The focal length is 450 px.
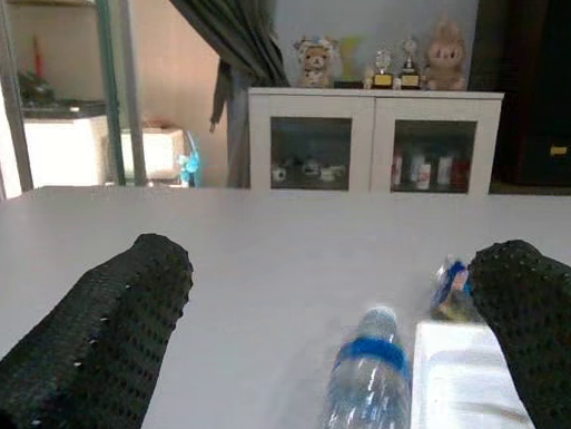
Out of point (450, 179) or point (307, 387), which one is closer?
point (307, 387)

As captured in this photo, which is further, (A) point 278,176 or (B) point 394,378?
(A) point 278,176

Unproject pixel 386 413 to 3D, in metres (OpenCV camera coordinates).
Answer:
(0.052, 0.103, 0.232)

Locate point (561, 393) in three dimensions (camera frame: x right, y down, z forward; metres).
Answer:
(0.045, 0.029, 0.072)

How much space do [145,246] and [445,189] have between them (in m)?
1.293

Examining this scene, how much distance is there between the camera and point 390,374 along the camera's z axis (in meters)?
0.250

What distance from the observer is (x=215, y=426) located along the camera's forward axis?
0.875ft

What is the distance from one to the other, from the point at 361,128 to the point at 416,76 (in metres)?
0.333

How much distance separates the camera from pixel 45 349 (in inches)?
2.44

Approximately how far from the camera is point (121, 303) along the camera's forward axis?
0.234 ft

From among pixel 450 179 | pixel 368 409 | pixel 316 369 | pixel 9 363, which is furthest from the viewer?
pixel 450 179

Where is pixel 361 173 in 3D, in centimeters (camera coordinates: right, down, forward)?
(21.4, -11.7, 126.9)

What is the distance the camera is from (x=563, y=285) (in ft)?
0.239

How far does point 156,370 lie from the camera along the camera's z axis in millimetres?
86

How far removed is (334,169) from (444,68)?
501 millimetres

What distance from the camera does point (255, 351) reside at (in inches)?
13.31

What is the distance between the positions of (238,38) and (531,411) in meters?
1.506

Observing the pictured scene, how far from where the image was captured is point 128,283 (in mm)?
75

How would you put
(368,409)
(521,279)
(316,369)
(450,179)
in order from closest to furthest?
(521,279), (368,409), (316,369), (450,179)

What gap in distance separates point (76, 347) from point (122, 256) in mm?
26

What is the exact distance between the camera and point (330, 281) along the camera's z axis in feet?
1.476

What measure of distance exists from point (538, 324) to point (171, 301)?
70mm
